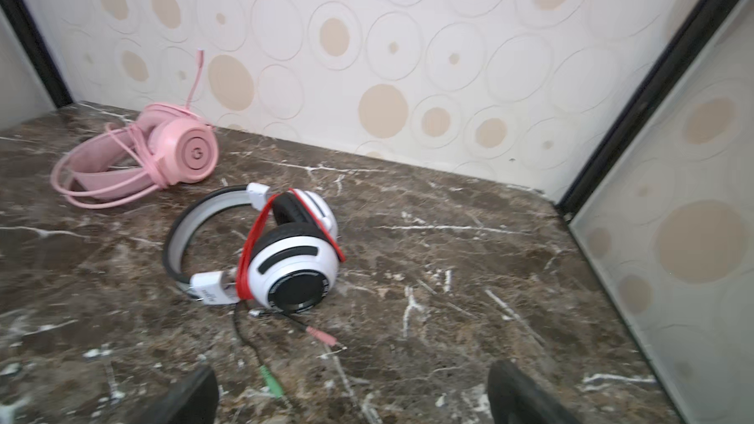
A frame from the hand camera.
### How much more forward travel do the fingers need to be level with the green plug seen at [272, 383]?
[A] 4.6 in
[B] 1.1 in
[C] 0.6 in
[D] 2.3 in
[A]

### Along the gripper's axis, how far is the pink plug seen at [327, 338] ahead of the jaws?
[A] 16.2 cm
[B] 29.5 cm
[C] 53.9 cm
[A]

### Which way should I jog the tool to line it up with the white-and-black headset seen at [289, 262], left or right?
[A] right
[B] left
[B]

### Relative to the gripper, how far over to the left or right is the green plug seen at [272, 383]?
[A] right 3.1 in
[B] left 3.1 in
[B]

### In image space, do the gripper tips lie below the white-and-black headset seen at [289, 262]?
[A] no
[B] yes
[B]

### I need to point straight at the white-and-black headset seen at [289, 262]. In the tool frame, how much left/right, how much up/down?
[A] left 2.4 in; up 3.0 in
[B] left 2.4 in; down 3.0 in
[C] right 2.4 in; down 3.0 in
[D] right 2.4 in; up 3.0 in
[B]

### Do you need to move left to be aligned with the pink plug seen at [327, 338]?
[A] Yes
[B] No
[A]

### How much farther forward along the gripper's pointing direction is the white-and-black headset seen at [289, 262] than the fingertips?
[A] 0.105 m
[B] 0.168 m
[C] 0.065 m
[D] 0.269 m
[B]

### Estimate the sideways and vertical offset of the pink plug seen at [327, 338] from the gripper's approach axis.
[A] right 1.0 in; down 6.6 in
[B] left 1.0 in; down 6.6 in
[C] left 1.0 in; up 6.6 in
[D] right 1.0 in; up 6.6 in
[B]

